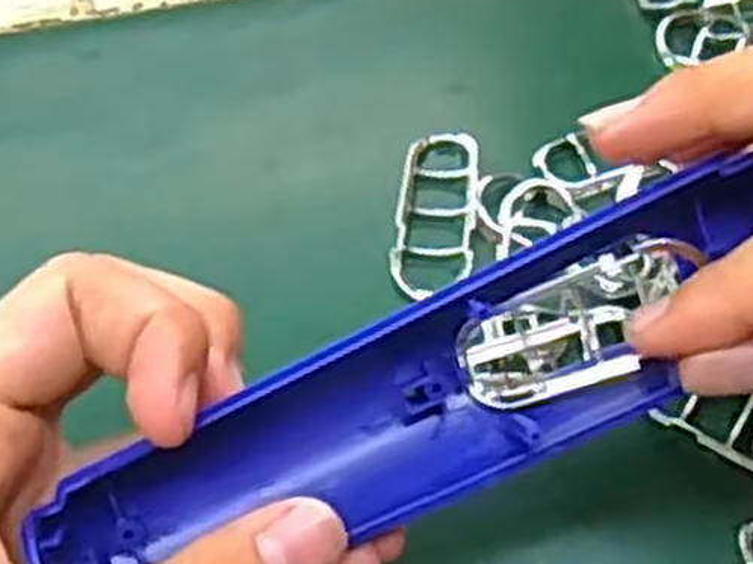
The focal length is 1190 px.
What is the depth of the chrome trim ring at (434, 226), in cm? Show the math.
Edges: (438, 133), (425, 298)
Physical span ≈ 4.6 cm
Span in pixels = √((438 - 425)² + (298 - 133)²) = 166 px
Depth = focal length × physical span / span in pixels = 1190 × 4.6 / 166 = 33.0 cm
